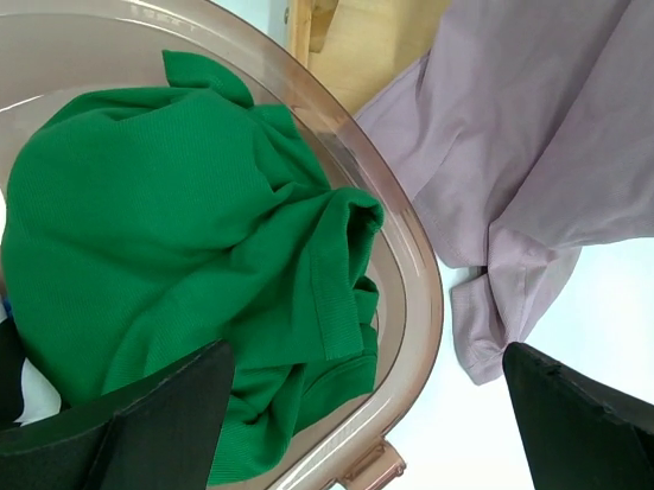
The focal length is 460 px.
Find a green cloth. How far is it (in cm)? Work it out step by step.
Pixel: (179, 222)
Edges: (48, 122), (331, 412)
Size in the image = sqrt((331 - 48)^2 + (412 - 122)^2) = 405 px
Actual size ≈ 23.2 cm
Distance from the camera = focal length * actual size / size in the image = 460 * 23.2 / 405 = 26.4 cm
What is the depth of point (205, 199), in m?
0.242
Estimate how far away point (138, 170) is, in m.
0.237
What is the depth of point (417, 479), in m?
0.389
